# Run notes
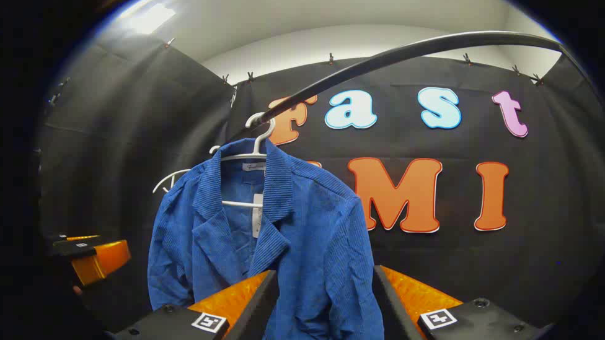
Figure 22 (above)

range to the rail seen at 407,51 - 14 cm
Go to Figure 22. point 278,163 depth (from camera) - 34 cm
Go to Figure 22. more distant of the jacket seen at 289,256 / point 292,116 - Point 292,116
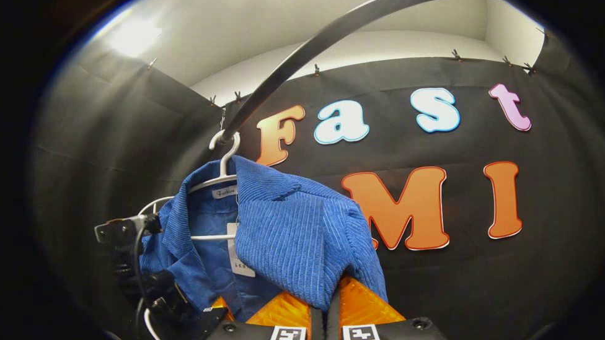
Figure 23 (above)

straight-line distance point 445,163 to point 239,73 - 219 cm
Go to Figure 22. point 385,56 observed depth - 16 cm
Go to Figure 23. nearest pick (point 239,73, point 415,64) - Point 415,64
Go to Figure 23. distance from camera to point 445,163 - 54 cm
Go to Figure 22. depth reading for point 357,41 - 139 cm
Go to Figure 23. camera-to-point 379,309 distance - 7 cm
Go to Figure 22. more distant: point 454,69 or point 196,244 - Point 454,69
